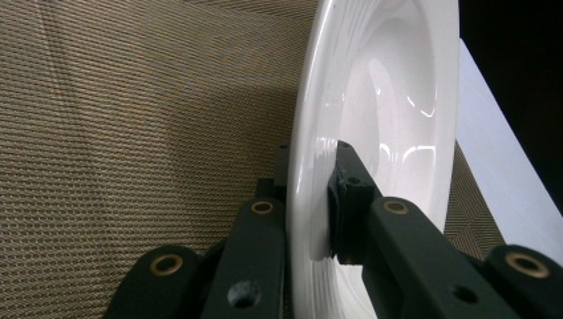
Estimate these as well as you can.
Question: Tell me the distance from the viewpoint to the plate at x=399, y=100. Give it in centimetres. Digits only.
Answer: 17.7

Question: Is distance camera to the spot at pixel x=64, y=188 smaller than 18 cm?
Answer: yes

Question: What's the camera depth reading for the spot at pixel x=387, y=294? Give it in centimetres. Digits only.
Answer: 6.7

Question: Between the plate at x=399, y=100 and the spot at pixel x=15, y=215, what's the distance? Give it in centimetres. Digits only.
Answer: 19.0

Question: Can you measure the spot at pixel x=387, y=294 to the spot at pixel x=157, y=96? Give it in centimetres. Digits only.
Answer: 12.8

Question: Report the point-to-point distance between the spot at pixel x=121, y=12 and the spot at pixel x=130, y=122. Give it in centimetres. Digits only.
Answer: 6.2

